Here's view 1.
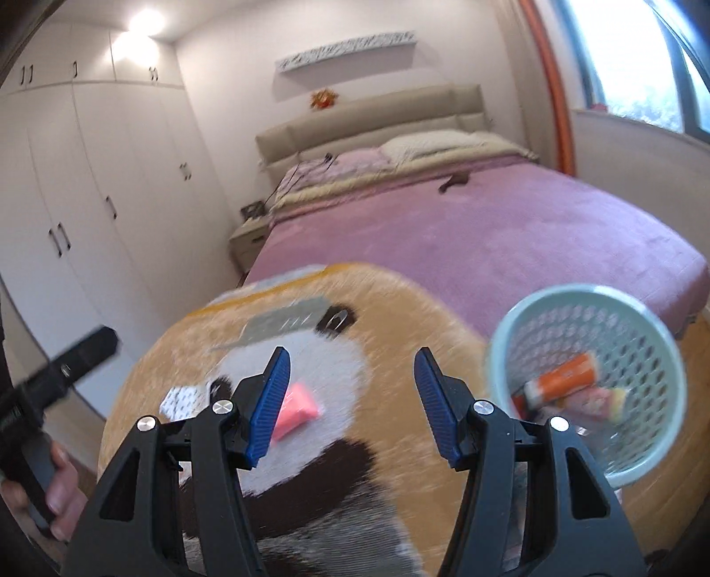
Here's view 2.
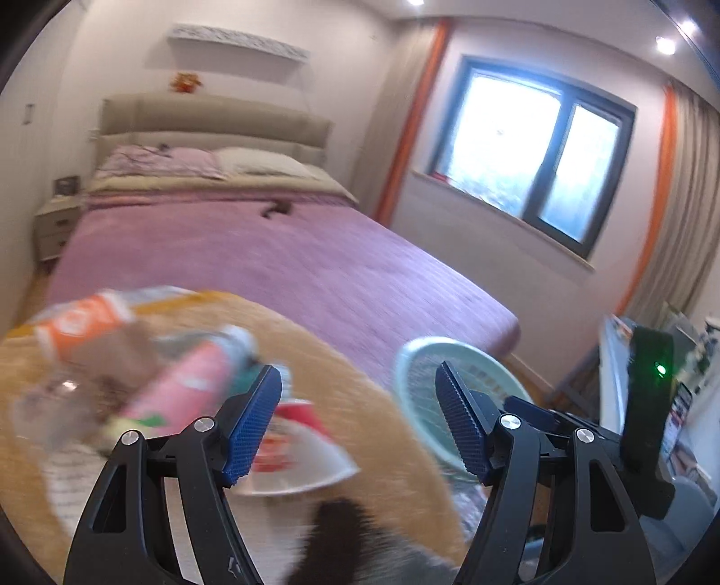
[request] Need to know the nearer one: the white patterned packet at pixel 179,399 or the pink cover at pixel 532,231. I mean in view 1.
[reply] white patterned packet
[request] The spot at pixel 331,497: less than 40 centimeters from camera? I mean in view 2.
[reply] Yes.
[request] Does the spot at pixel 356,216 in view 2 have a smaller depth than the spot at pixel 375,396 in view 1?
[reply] No.
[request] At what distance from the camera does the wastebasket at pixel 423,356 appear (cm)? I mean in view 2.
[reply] 44.7
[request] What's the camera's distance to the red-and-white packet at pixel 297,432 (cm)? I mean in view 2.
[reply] 19.0
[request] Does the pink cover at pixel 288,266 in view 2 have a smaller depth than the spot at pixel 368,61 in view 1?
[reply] Yes.
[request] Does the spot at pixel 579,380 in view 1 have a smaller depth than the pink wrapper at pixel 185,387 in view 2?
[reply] No.
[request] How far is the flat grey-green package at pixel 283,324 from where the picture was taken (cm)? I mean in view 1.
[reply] 37.7
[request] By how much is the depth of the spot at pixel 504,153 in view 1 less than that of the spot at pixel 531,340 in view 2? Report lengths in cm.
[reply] 24.1
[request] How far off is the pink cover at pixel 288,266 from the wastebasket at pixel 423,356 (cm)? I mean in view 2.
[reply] 59.7
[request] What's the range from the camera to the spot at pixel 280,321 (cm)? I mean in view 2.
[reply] 33.4
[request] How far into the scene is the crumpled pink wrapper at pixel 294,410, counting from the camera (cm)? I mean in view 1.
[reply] 23.3
